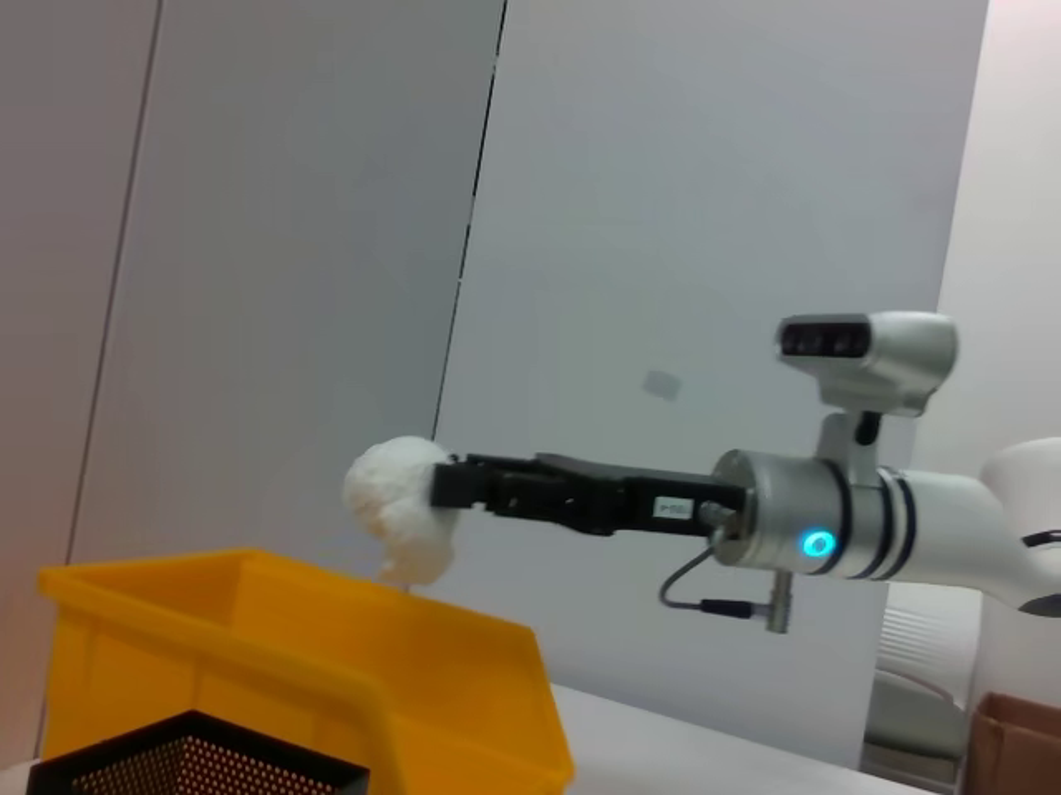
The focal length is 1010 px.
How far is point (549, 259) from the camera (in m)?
0.881
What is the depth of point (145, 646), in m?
0.424
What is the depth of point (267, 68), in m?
0.616
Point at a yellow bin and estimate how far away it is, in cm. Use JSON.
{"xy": [415, 688], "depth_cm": 51.0}
